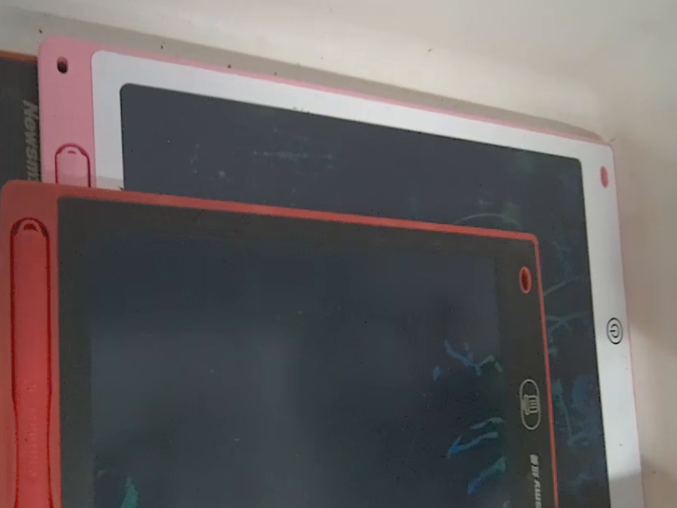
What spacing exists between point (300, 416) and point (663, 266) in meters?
0.221

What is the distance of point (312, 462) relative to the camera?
0.194 meters

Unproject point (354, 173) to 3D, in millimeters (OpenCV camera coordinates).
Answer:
(4, -29, 231)

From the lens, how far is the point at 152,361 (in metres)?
0.164

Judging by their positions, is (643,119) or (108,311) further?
(643,119)

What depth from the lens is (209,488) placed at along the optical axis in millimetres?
170

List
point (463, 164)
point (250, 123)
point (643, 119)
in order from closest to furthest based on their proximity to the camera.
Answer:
1. point (250, 123)
2. point (463, 164)
3. point (643, 119)

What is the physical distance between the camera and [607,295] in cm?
32.4

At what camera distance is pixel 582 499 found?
28.8 cm

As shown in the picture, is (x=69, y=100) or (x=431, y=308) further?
(x=431, y=308)

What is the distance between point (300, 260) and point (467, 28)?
0.140 meters

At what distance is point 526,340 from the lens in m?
0.268

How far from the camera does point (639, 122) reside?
0.338 m

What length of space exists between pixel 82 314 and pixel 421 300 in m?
0.133

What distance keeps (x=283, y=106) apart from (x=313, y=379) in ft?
0.314

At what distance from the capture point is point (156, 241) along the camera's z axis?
16.9 cm

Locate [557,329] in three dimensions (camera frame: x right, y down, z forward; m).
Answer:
(0.099, 0.034, 0.291)

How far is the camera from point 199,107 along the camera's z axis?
0.193 metres

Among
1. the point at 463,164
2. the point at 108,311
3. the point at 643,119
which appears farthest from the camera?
the point at 643,119

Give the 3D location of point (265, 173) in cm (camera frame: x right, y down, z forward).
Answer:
(-2.8, -2.7, 20.5)

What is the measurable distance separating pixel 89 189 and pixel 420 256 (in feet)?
0.432

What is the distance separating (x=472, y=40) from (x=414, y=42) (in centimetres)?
3.0

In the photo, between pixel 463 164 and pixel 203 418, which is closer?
pixel 203 418
